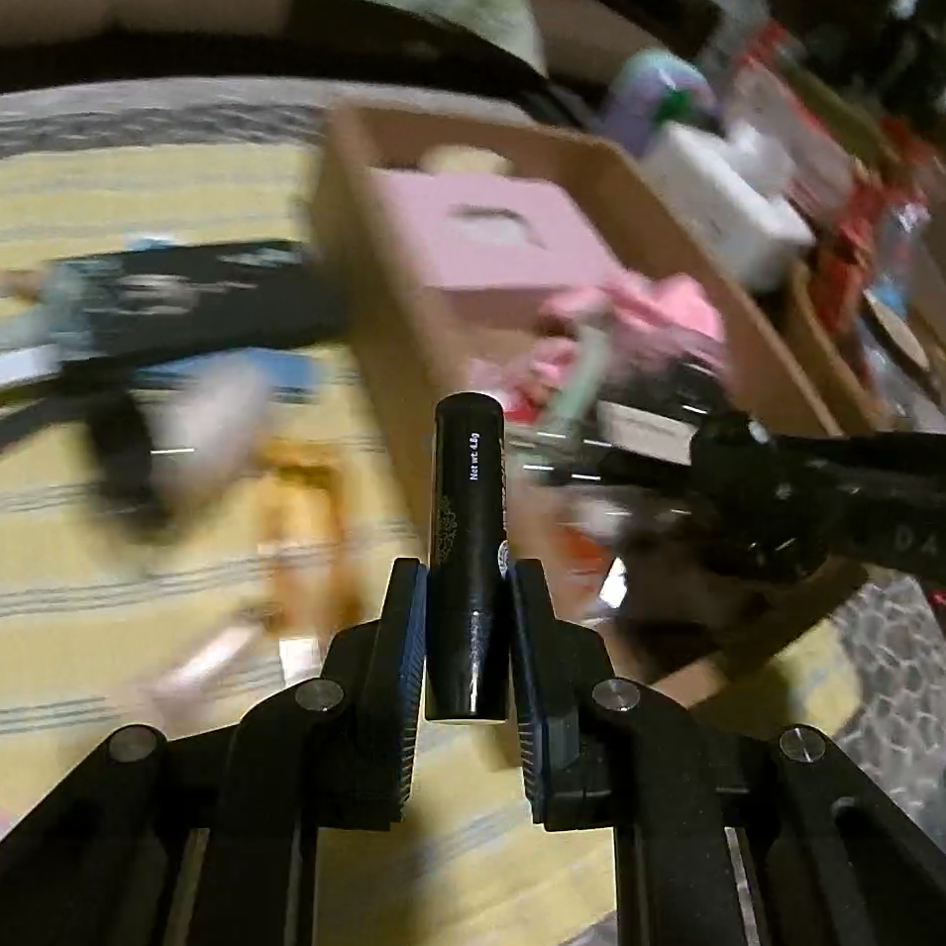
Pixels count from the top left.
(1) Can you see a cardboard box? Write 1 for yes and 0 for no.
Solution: 1
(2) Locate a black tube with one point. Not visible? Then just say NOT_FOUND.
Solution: (468, 537)
